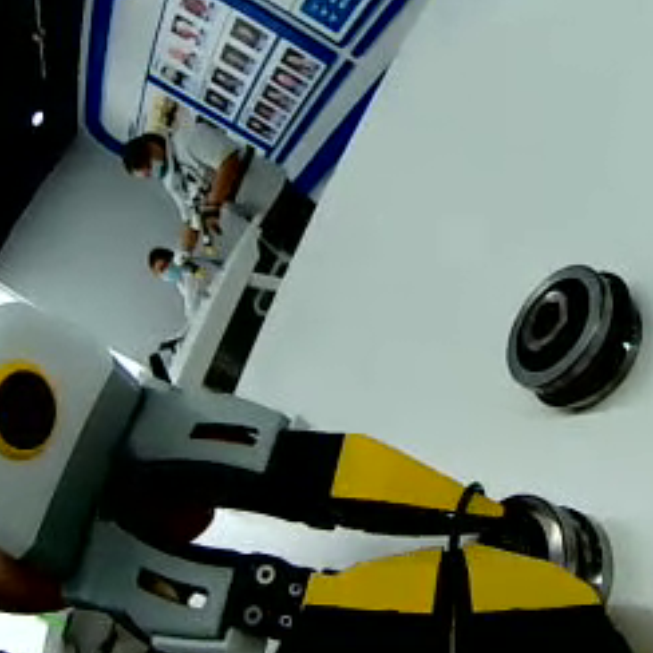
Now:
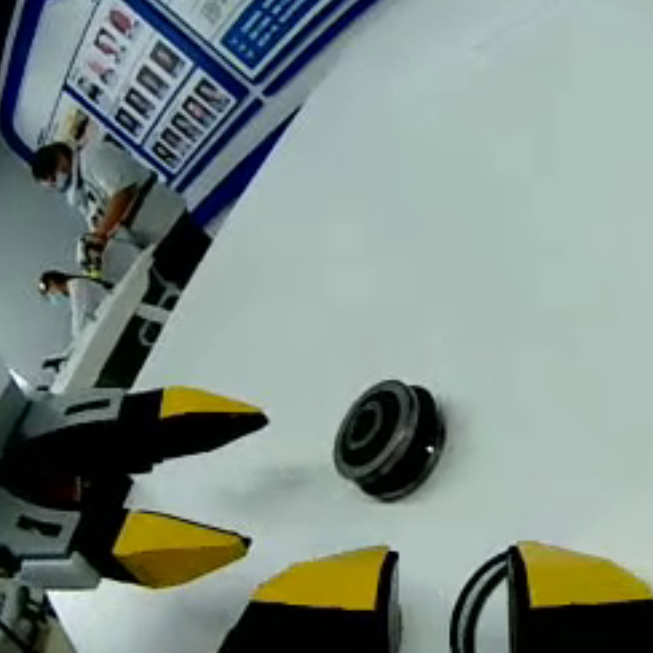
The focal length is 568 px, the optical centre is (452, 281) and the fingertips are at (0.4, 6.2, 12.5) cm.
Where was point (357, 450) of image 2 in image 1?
[538, 351]
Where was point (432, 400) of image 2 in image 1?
[626, 290]
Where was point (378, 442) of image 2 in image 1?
[565, 339]
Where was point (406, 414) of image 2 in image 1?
[598, 303]
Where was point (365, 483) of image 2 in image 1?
[550, 389]
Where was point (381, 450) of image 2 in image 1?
[570, 349]
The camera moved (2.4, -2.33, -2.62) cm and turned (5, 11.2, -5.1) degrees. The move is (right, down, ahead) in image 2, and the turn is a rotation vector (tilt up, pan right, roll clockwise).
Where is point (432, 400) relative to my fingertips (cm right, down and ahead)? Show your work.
In image 1: (626, 290)
Lens distortion: small
Without the rotation = (626, 290) rotated by (-5, -11.2, 5.1) degrees = (507, 349)
Shift in x = 507 − 432 = 75 px
Pixels from centre = 507 − 452 = 55 px
Depth = (focal length × move right − pixels from centre × move ahead) / shift = (568 × 2.4 − 55 × (-2.62)) / 75 = (1363.2 − (-144.1)) / 75 = 1507.3 / 75 = 20.1 cm
Right of the camera = (x − centre x) × depth / focal length = (432 − 452) × 20.1 / 568 = -0.7 cm
Down from the camera = (y − centre y) × depth / focal length = (400 − 281) × 20.1 / 568 = 4.2 cm
From the fingertips = (right, down, depth) − fingertips = (-0.7, 4.2, 20.1) − (0.4, 6.2, 12.5) = (-1.1, -2.0, 7.6) cm
Between the fingers? no
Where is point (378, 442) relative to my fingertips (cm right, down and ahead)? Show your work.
In image 1: (565, 339)
Lens distortion: small
Without the rotation = (565, 339) rotated by (-5, -11.2, 5.1) degrees = (446, 393)
Shift in x = 446 − 378 = 68 px
Pixels from centre = 446 − 452 = -6 px
Depth = (focal length × move right − pixels from centre × move ahead) / shift = (568 × 2.4 − (-6) × (-2.62)) / 68 = (1363.2 − 15.72) / 68 = 1347.48 / 68 = 19.8 cm
Right of the camera ≈ -2.6 cm
Down from the camera ≈ 5.8 cm
From the fingertips = (right, down, depth) − fingertips = (-2.6, 5.8, 19.8) − (0.4, 6.2, 12.5) = (-3.0, -0.4, 7.3) cm
Between the fingers? no
